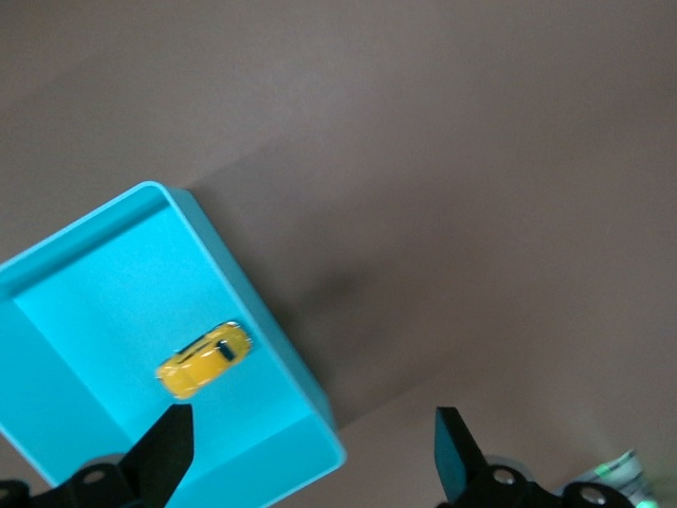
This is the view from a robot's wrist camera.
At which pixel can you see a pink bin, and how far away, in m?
No pink bin in view, so I can't say.
Based on this photo, what's the distance between point (569, 60) and point (554, 448)? Roughly is fine.
Somewhere around 0.49 m.
What's the z-distance of the bin at (95, 296) from the camera? Roughly is fine.
Maybe 0.43 m.
